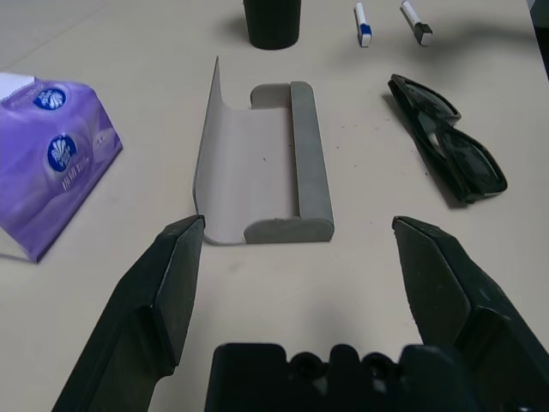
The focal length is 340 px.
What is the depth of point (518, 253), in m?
0.209
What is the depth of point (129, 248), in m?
0.228
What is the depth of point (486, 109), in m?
0.301
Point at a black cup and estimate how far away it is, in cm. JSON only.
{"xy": [271, 19], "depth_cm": 36.3}
